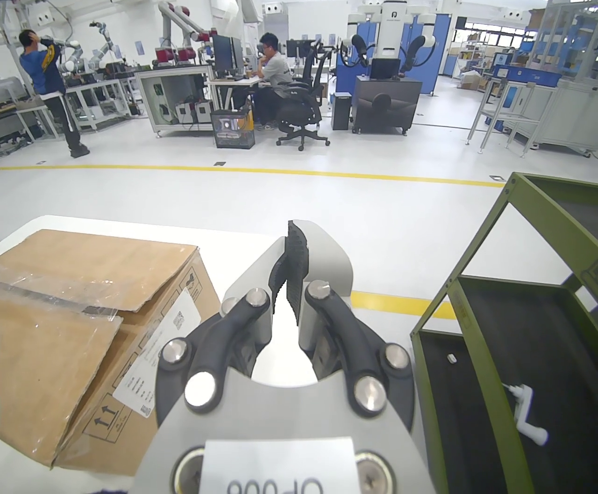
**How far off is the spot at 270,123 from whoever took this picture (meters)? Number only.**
3.347

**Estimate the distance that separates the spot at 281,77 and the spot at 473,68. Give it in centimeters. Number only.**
514.7

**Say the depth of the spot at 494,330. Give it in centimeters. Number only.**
54.2

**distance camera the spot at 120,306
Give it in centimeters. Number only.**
22.2

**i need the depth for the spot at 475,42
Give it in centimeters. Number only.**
445.2

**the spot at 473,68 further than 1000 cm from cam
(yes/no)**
no

